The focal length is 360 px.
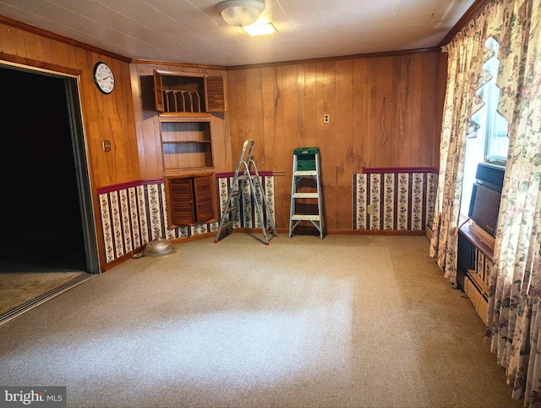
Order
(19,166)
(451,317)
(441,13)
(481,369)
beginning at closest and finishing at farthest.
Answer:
(481,369)
(451,317)
(441,13)
(19,166)

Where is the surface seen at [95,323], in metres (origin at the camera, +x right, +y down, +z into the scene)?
(-1.30, 0.89, 2.67)

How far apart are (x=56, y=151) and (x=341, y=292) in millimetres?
4831

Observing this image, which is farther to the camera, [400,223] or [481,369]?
[400,223]

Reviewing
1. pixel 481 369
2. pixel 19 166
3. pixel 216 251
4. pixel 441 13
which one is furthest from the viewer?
pixel 19 166

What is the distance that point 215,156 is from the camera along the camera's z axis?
486cm

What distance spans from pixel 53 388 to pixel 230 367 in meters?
0.97

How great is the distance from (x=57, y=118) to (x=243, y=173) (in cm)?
295

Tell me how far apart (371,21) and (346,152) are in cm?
177

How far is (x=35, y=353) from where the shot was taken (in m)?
2.31

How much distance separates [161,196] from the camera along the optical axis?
14.9 ft

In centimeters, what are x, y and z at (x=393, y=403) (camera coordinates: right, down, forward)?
(60, 98, 176)

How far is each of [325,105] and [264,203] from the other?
154cm

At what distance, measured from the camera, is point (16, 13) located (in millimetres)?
2654

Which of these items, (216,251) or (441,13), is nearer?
(441,13)

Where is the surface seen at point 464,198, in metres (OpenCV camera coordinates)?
(1.77, -0.05, 3.27)

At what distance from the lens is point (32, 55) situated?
301 centimetres

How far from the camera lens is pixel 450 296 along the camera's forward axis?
112 inches

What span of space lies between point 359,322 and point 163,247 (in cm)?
255

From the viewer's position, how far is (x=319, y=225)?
15.9 feet

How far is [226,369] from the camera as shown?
81.7 inches

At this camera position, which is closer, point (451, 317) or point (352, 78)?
point (451, 317)

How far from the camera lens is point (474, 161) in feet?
10.5
